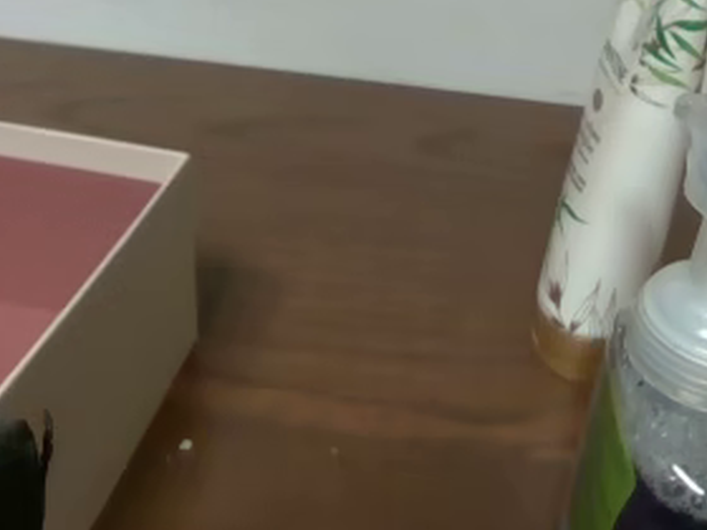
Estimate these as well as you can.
**Question:** Is the surface at <46, 263> set back farther from the camera than the surface at <435, 79>? Reply YES or NO.
**Answer:** NO.

**Question:** Estimate the camera's range to the surface at <438, 344>. Answer in cm. Just the number.
**Answer:** 37

**Question:** closer to camera: the surface at <145, 129> or the surface at <662, 498>?
**Answer:** surface at <662, 498>

**Question:** Depth estimate for the surface at <337, 405>, please. Answer in cm. Just the number.
**Answer:** 34

